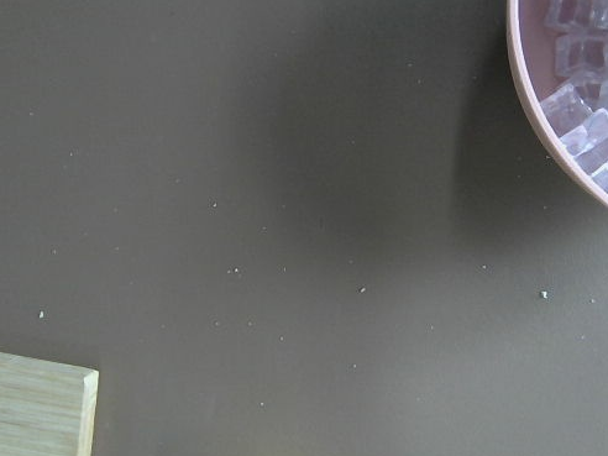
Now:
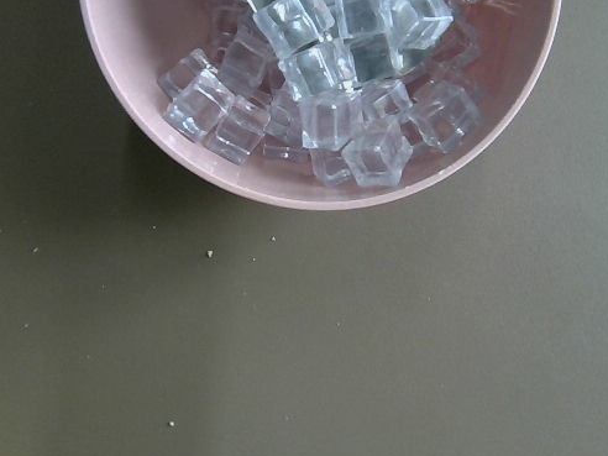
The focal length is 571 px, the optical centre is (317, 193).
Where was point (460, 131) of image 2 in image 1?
out of view
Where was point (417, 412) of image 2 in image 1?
out of view
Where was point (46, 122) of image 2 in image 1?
[370, 161]
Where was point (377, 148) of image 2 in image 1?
out of view
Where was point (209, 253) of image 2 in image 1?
[544, 294]
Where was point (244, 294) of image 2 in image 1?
[582, 337]
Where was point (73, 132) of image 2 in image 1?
[397, 170]
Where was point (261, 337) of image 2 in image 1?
[602, 383]
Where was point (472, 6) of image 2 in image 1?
out of view
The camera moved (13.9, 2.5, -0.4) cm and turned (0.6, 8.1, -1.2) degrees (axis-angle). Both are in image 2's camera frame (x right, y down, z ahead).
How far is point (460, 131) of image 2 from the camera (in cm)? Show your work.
Match in image 1: out of view, so can't triangulate
Estimated depth ≈ 25.0 cm
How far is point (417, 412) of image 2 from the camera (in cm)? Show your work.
Match in image 1: out of view, so can't triangulate
Estimated depth ≈ 33.0 cm
